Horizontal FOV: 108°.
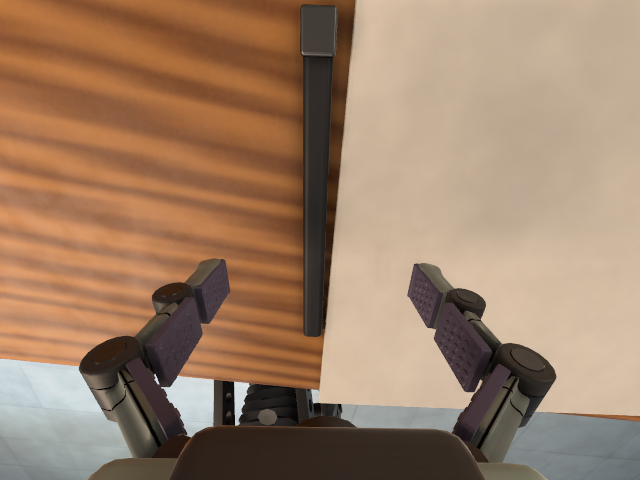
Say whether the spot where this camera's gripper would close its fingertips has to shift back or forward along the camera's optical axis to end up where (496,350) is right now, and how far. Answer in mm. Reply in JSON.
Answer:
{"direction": "back", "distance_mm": 54}

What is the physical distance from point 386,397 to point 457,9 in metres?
0.302

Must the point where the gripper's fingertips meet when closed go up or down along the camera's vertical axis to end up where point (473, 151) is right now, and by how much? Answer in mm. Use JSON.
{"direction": "up", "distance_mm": 76}

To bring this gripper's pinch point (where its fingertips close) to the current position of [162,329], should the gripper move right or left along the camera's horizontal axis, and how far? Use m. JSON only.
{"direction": "left", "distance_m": 0.056}

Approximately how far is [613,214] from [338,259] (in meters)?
0.189

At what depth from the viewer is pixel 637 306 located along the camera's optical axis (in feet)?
0.630

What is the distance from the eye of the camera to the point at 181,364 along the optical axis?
93 mm

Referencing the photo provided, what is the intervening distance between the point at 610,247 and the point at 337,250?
0.648 ft

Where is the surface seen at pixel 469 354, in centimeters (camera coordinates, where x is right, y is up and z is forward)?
(5.4, -4.1, 8.5)

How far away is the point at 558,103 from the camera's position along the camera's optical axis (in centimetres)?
13.3

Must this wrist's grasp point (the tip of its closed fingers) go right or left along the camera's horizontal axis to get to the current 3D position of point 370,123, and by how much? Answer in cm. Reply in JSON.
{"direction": "right", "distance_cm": 3.0}

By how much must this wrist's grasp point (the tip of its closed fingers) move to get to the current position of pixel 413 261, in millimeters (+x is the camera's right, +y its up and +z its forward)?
(70, 6, 37)

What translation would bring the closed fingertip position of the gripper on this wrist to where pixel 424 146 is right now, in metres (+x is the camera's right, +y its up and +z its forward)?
(0.064, 0.078, 0.004)

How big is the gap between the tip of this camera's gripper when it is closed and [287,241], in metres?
0.046

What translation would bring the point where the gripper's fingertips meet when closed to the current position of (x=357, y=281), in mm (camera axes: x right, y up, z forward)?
(29, -11, 44)

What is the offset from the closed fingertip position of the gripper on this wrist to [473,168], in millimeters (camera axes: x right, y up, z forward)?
(97, 67, 9)

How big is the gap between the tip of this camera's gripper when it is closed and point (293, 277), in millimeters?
51

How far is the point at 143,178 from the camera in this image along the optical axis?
0.503ft

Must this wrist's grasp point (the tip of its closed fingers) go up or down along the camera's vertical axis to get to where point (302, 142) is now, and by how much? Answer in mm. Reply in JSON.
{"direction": "up", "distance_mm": 81}

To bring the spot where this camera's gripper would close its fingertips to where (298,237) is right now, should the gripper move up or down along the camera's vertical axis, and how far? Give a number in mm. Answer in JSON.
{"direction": "up", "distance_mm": 23}
